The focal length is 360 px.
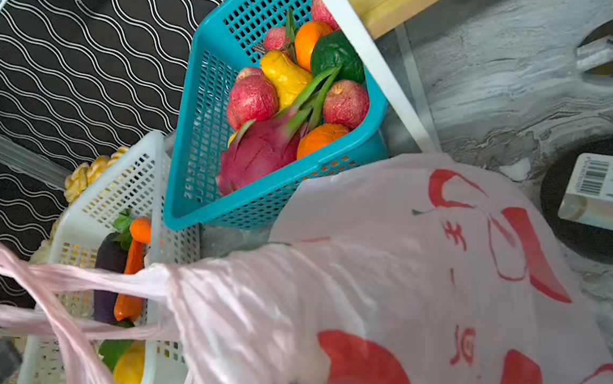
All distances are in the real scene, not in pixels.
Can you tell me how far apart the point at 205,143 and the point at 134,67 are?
0.919 ft

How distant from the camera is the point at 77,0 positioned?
0.54 meters

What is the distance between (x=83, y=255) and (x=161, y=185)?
25.6 cm

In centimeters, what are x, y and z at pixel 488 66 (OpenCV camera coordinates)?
(17.4, -11.3, 36.2)

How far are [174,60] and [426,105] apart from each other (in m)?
0.45

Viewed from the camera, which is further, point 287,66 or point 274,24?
point 274,24

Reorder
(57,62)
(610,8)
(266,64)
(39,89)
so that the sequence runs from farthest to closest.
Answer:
1. (39,89)
2. (57,62)
3. (266,64)
4. (610,8)

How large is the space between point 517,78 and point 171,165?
0.39 metres

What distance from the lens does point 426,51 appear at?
0.41 metres

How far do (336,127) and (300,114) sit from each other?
4.8 centimetres

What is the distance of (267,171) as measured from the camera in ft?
1.23

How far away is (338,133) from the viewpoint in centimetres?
35.6

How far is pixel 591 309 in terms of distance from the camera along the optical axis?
0.796 feet

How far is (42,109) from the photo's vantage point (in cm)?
69.2

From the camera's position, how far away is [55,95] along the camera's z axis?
2.197 feet

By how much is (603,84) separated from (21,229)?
0.97 m

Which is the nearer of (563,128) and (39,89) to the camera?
(563,128)

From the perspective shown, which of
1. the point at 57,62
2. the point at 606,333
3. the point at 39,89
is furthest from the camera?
the point at 39,89

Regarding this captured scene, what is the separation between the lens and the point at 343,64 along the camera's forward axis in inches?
15.80

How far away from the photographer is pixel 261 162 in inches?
14.75

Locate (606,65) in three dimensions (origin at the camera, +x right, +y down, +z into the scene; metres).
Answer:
(0.233, -0.092, 0.298)

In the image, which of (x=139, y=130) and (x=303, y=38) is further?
(x=139, y=130)

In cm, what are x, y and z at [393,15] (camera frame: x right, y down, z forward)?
(5.2, -10.0, 22.5)
